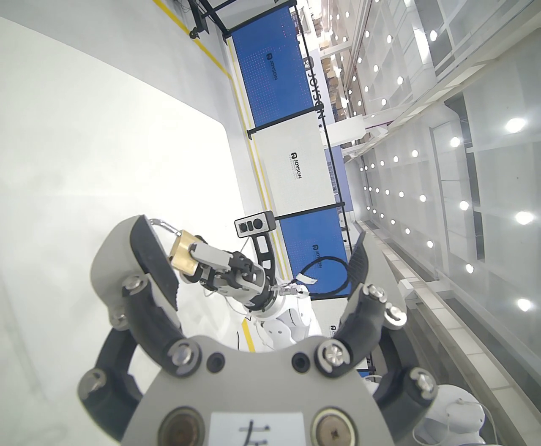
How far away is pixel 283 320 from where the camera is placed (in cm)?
36.2

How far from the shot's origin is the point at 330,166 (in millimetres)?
2918

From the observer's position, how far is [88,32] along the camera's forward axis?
0.91 m

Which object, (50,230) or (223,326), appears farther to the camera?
(223,326)

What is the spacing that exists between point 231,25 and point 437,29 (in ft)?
16.96

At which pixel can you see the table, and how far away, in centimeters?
(84, 126), 24.2 centimeters

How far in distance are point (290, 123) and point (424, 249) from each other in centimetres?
665.3

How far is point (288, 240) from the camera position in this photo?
3.24m

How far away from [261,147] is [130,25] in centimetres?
203.1

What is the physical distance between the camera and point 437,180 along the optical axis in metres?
5.55

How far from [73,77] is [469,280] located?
7.83 metres

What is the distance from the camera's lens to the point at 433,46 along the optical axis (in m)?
4.46

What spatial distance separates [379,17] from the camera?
213.98 inches

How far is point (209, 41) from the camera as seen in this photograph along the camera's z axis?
7.313 feet

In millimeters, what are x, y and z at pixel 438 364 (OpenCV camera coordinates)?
(4789, 3877, 5092)

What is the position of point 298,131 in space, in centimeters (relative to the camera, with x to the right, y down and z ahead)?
(49.8, -127.2, 281.3)

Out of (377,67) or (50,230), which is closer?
(50,230)

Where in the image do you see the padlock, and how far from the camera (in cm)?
(182,255), 23.0 cm

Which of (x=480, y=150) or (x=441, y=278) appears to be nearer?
(x=480, y=150)
